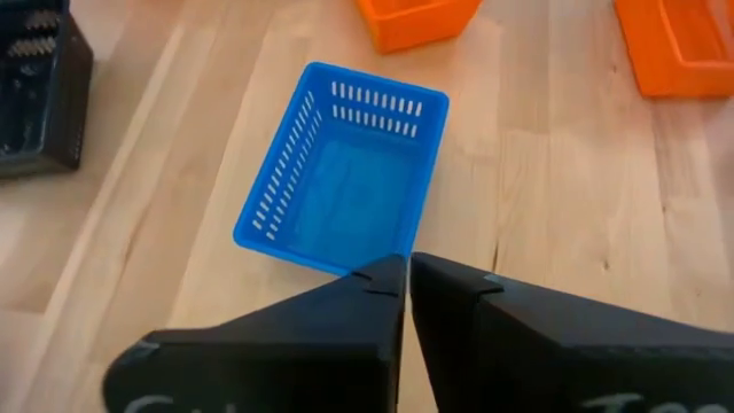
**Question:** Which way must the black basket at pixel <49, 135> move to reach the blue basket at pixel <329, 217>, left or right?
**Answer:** right

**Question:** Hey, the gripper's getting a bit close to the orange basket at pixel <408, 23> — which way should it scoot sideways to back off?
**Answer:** left

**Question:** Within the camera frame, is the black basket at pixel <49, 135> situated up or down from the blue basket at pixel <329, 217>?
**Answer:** up

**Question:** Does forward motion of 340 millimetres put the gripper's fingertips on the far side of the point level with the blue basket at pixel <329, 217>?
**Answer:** yes

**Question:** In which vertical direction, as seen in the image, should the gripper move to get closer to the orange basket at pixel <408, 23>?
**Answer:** up

